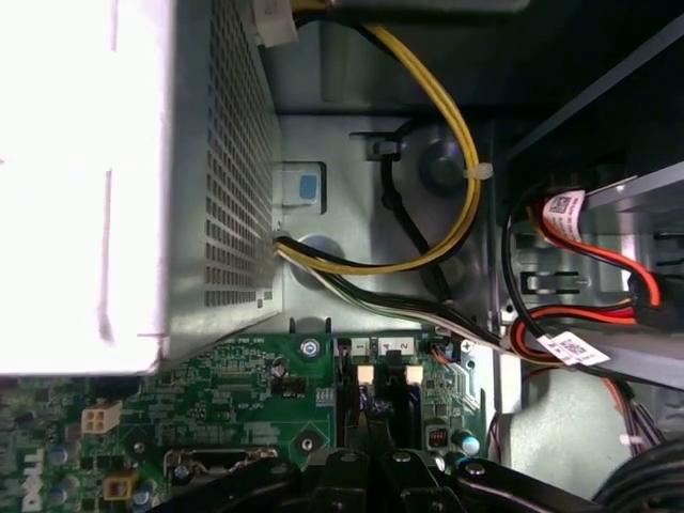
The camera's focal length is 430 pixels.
So how far away from us is the surface at [286, 481] in this picture?
A) 0.044 metres
B) 0.212 metres
C) 0.097 metres
D) 0.020 metres
C)

Report the depth value at the surface at [573, 393].
A) 0.050 metres
B) 0.212 metres
C) 0.103 metres
D) 0.024 metres
B)

Which has more distance from the camera: the surface at [587, 134] or the surface at [262, 333]?
A) the surface at [262, 333]
B) the surface at [587, 134]
A)

